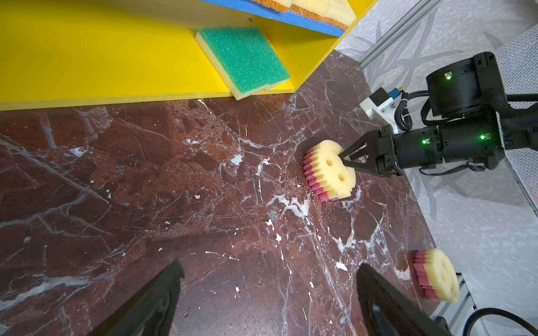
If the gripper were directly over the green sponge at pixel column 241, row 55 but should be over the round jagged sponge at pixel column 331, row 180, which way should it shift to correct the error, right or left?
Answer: right
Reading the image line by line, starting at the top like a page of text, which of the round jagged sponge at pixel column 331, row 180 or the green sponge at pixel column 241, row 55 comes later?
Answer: the round jagged sponge
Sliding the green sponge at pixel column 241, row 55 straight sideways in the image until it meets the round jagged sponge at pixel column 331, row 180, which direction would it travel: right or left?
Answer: right
